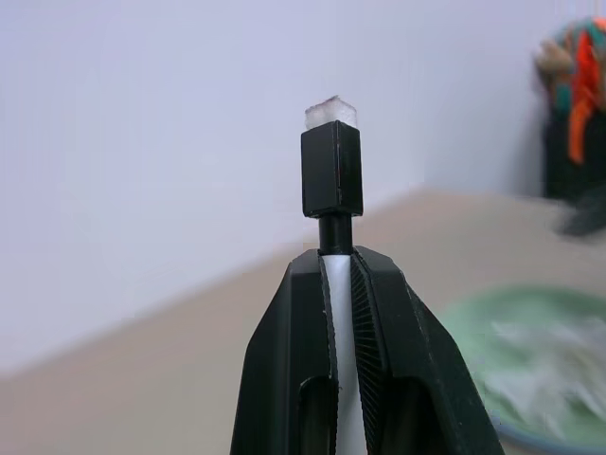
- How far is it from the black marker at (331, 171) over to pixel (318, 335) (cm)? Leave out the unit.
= 4.6
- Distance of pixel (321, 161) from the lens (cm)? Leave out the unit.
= 9.8
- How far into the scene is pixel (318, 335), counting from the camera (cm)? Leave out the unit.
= 6.3
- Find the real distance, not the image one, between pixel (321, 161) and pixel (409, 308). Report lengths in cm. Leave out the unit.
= 4.7
